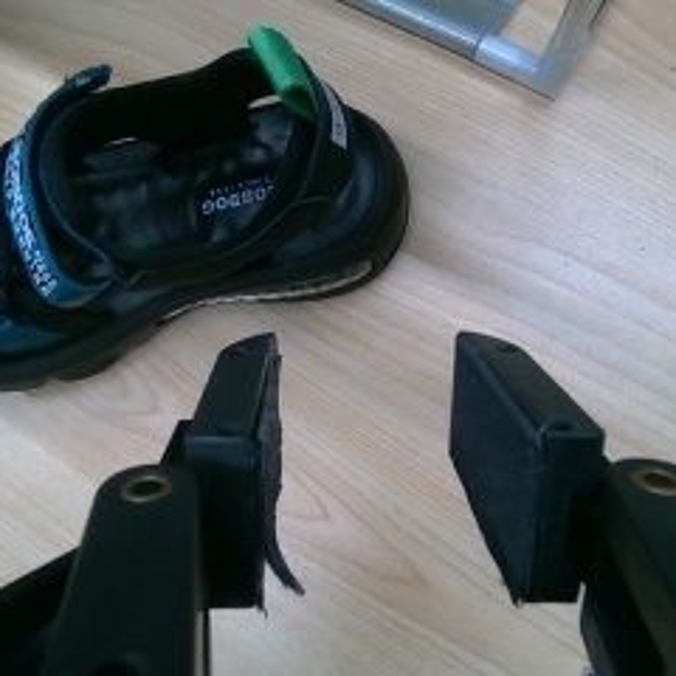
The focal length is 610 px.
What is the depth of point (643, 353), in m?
0.216
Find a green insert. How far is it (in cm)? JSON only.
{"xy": [271, 46], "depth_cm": 14.2}
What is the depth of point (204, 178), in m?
0.216
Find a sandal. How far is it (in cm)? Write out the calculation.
Position in the image: (187, 190)
Endpoints: (85, 71), (166, 320)
Size in the image = √((166 - 85)² + (320 - 71)²) = 262 px
Real size ≈ 8.4 cm
Depth = focal length × real size / size in the image = 610 × 8.4 / 262 = 19.6 cm
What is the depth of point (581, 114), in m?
0.234
